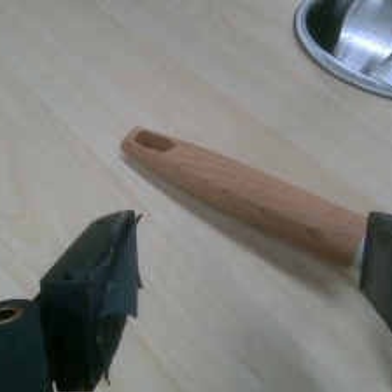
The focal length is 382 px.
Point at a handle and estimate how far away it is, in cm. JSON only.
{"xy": [247, 191], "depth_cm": 15.6}
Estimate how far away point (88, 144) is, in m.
0.20
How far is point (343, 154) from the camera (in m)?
0.19
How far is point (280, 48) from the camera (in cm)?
24.7
